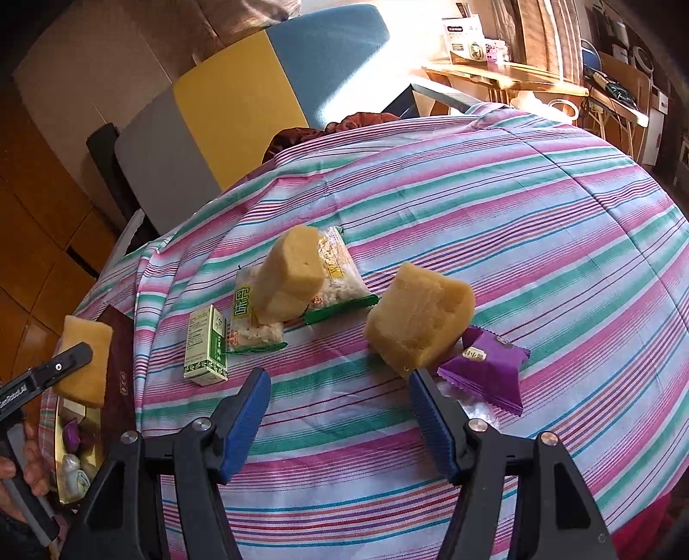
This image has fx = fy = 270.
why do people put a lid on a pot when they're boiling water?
it traps the heat so the water boils faster and uses less energy.
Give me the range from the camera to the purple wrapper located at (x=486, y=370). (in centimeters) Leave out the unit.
12.9
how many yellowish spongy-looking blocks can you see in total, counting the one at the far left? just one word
three
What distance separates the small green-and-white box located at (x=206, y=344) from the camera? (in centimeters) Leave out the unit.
21.2
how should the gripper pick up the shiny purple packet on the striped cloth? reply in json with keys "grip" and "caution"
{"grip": "pinch it gently across the middle", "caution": "don't squeeze hard, it could crush what's inside or tear the wrapper"}
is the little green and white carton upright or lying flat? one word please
upright
